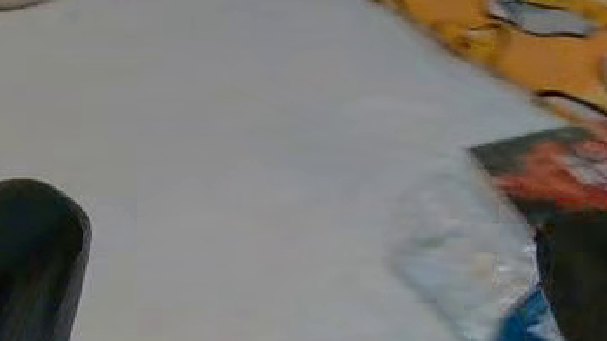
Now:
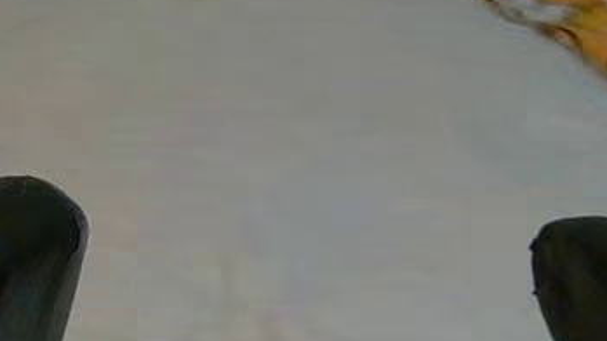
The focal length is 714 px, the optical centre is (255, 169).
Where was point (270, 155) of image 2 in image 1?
hidden
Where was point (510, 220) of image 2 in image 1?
[315, 242]
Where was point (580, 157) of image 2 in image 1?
[394, 147]
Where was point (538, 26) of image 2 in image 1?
out of view
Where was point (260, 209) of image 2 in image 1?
hidden
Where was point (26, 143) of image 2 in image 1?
out of view
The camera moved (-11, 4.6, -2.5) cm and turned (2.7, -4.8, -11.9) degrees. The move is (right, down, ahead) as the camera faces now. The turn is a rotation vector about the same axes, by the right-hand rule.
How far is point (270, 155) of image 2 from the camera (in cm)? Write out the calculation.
In image 1: hidden, so can't triangulate
Estimated depth ≈ 57.1 cm
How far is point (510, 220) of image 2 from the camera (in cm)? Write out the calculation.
In image 1: (315, 242)
Lens distortion: small
With the camera's turn undone = (315, 242) rotated by (-2.7, 4.8, 11.9) degrees = (356, 294)
Parallax in x = 356 − 510 = -154 px
Pixels from centre = 356 − 255 = 101 px
Depth = (focal length × move right − pixels from centre × move ahead) ÷ parallax = (714 × (-11) − 101 × (-2.5)) ÷ (-154) = (-7854 − (-252.5)) ÷ (-154) = -7601.5 ÷ (-154) = 49.4 cm
